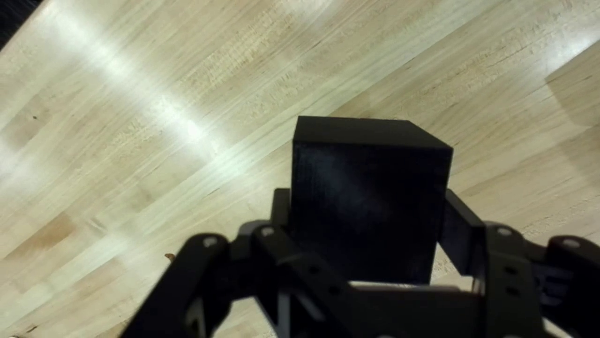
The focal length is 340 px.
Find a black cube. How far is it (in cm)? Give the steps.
Location: (368, 202)
Endpoints: (291, 194), (443, 204)
Size in pixels = sqrt((443 - 291)^2 + (204 - 194)^2) = 152 px
Physical size ≈ 6.4 cm
Distance = focal length * physical size / size in pixels = 340 * 6.4 / 152 = 14.3 cm
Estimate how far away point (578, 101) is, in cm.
28.1
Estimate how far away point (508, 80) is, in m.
0.283
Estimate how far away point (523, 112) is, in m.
0.291
